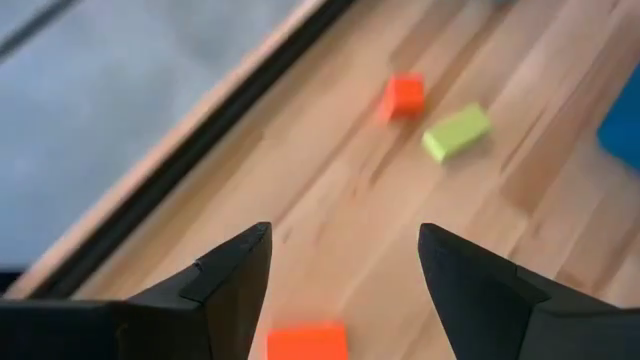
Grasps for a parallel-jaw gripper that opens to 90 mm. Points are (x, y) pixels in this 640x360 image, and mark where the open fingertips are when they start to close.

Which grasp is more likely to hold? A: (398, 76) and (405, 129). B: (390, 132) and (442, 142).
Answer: A

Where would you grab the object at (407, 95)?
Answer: [[375, 102], [427, 102]]

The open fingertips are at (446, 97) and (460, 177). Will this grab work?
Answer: Yes

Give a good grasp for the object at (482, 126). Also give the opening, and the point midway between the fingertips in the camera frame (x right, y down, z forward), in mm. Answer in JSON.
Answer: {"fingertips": [[440, 113], [471, 157]], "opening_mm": 52, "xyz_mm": [130, -47, 314]}

